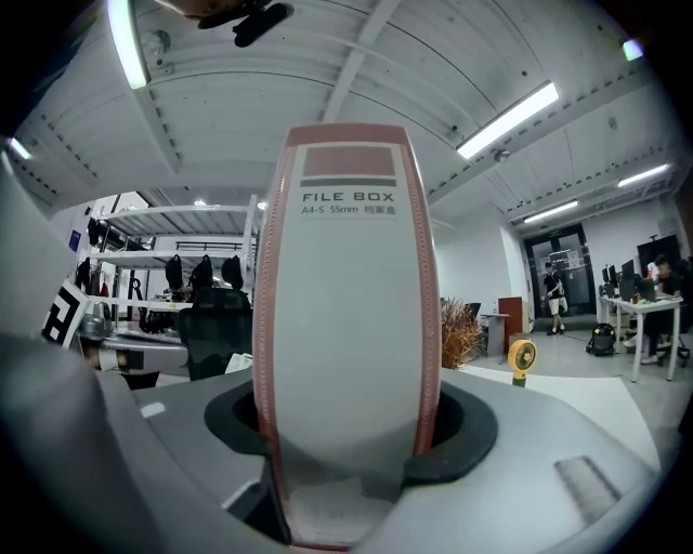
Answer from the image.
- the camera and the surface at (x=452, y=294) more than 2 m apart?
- Yep.
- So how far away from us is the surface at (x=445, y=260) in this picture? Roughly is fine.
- 3.3 m.
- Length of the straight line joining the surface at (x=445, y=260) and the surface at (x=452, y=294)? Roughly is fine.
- 0.8 m.
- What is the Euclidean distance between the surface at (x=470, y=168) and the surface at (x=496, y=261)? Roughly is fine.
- 1.7 m.
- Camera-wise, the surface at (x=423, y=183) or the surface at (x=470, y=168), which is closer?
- The surface at (x=470, y=168).
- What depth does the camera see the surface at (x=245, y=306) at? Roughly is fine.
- 1.0 m.
